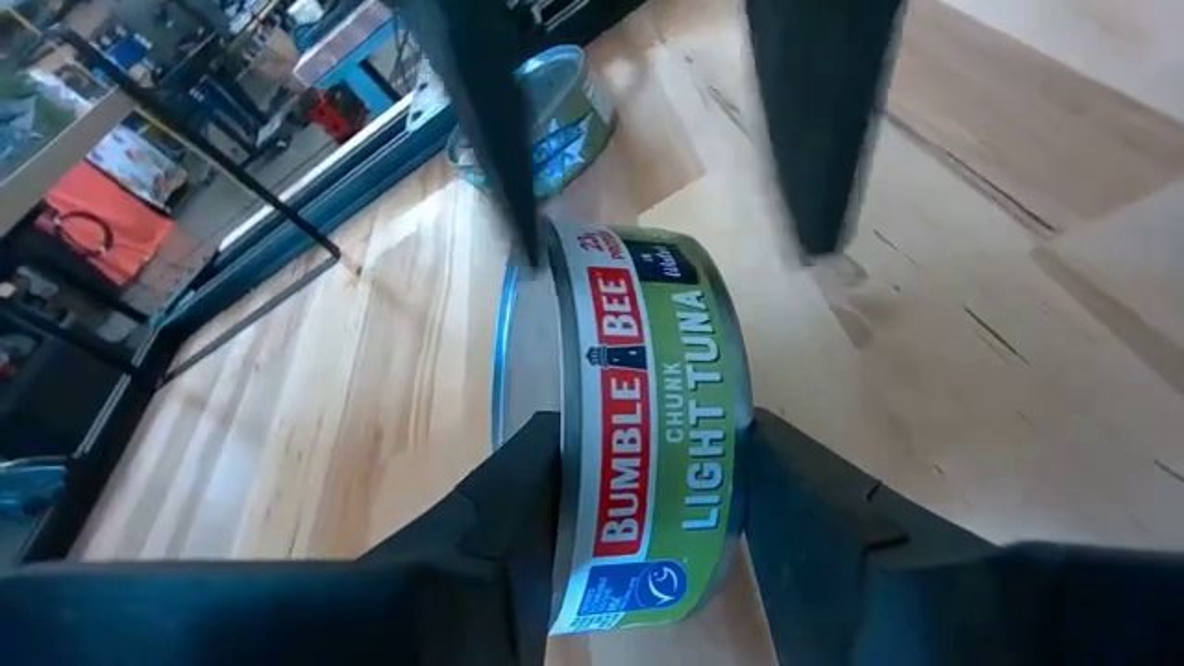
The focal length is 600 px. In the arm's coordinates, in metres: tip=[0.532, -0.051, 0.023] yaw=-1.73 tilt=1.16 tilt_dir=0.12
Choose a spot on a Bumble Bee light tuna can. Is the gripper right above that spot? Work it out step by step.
Bumble Bee light tuna can: pixel (648, 396)
Spot straight below the gripper: (651, 442)
Offset right in the picture ~ 0.010 m
Offset up in the picture ~ -0.004 m
Picture right, in the arm's axes = (cos(yaw), sin(yaw)) = (cos(-1.73), sin(-1.73)) = (-0.159, -0.987)
Picture up, in the arm's axes = (-sin(yaw), cos(yaw)) = (0.987, -0.159)
Move = offset right * picture right + offset up * picture up = 0.010 * (-0.159, -0.987) + (-0.004) * (0.987, -0.159) = (-0.006, -0.009) m
Target = tip + move = (0.532, -0.051) + (-0.006, -0.009) = (0.526, -0.060) m
Length of the move = sqrt((-0.006)**2 + (-0.009)**2) = 0.011 m
Lined up (within 0.02 m)? 0.011 < 0.02, so yes
